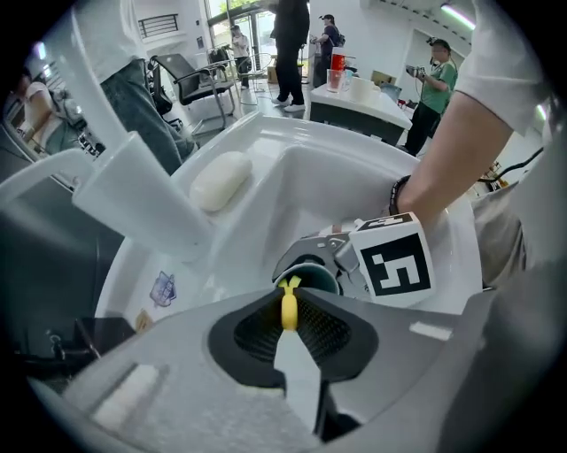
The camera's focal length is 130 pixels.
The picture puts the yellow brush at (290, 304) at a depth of 9cm.
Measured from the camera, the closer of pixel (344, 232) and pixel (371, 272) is pixel (371, 272).
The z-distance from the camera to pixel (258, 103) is 165cm.
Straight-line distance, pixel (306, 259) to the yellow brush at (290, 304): 8cm.
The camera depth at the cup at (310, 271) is 16cm.
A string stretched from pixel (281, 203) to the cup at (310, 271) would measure 13cm.
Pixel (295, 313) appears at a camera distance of 9cm.
